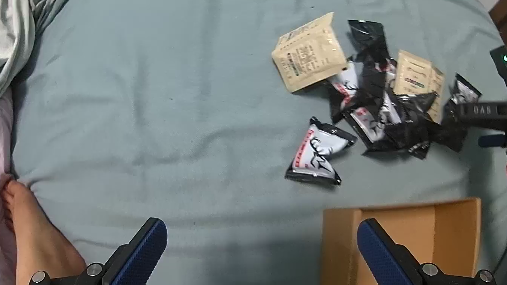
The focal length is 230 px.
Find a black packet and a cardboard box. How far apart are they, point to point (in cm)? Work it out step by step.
Black packet: at (322, 141), depth ~ 22.0 cm
Cardboard box: at (442, 232), depth ~ 21.5 cm
Offset across the image ~ 20.3 cm
Depth offset = 22.0 - 21.5 = 0.5 cm
Distance = sqrt(offset across the image**2 + depth offset**2) = sqrt(20.3**2 + 0.5**2) = 20.3 cm
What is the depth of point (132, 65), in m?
0.252
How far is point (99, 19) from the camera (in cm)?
26.9
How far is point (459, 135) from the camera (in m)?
0.237
